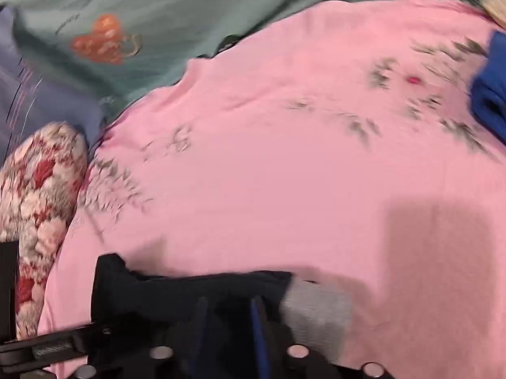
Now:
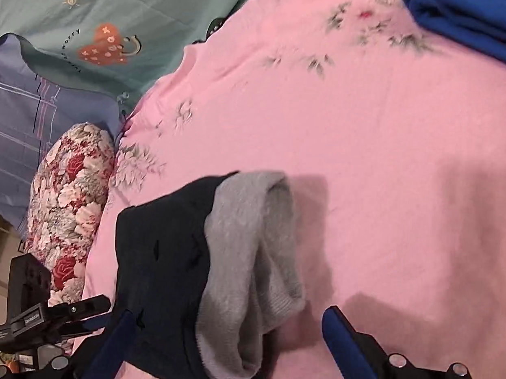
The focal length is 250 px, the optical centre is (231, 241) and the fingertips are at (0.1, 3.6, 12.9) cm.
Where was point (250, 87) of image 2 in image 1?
[272, 132]
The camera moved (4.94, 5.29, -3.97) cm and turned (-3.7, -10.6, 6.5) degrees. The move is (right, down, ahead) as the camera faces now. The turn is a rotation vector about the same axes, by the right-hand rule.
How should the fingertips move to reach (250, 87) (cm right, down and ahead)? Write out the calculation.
Match in image 1: (272, 132)
Lens distortion: large, but it mostly cancels out here
Corrected for the turn = (272, 132) rotated by (3.7, 10.6, -6.5) degrees = (309, 100)
Disparity in x = 309 - 250 = 59 px
Pixels from centre = 309 - 231 = 78 px
Depth = (focal length * move right - pixels from centre * move ahead) / disparity = (250 * 4.94 - 78 * (-3.97)) / 59 = (1235 - (-309.66)) / 59 = 1544.66 / 59 = 26.2 cm
Right of the camera ~ 2.3 cm
Down from the camera ~ -18.6 cm
Offset = (right, down, depth) - fingertips = (2.3, -18.6, 26.2) - (0.1, 3.6, 12.9) = (2.2, -22.2, 13.3) cm
Is that point where the fingertips would close? no
